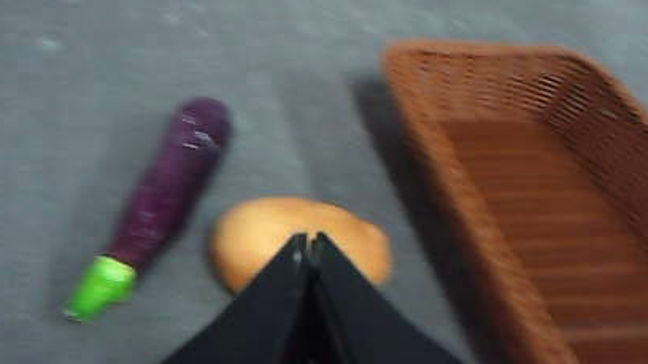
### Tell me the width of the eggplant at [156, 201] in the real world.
3.3 cm

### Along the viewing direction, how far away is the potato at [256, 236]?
36.3 cm

